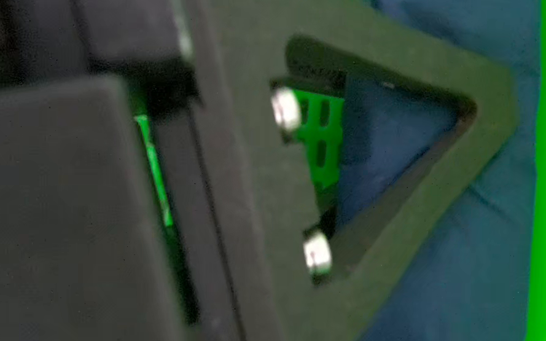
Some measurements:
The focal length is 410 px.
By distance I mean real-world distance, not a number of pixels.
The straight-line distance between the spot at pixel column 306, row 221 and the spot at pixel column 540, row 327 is 10.4 cm.
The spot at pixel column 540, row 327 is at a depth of 11.9 cm.
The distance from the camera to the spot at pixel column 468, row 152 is 8.9 cm.
